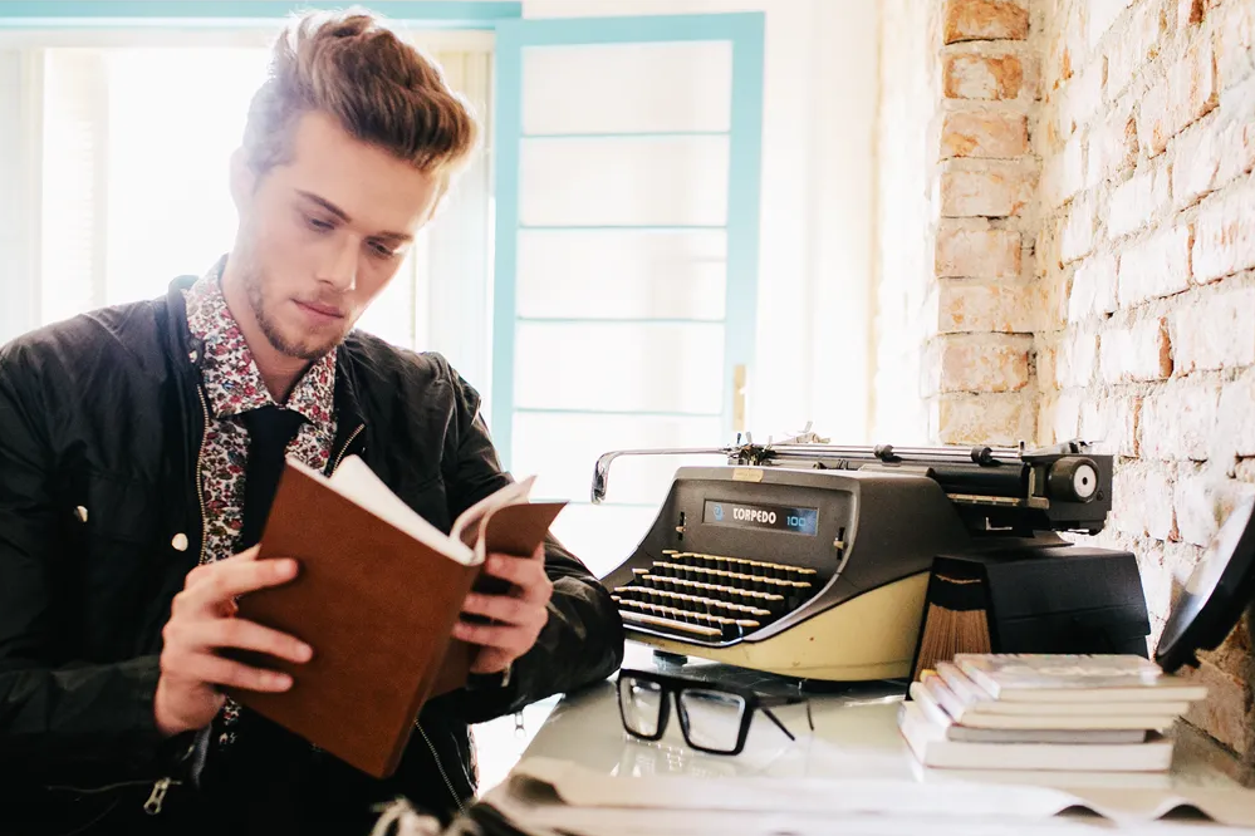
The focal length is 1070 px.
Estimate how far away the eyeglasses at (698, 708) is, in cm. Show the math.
Edges: (617, 700), (793, 734)
True size ~ 18.6 cm
Size in pixels = sqrt((793 - 617)**2 + (734 - 700)**2) = 179 px
Depth = focal length * true size / size in pixels = 1070 * 18.6 / 179 = 111.2 cm
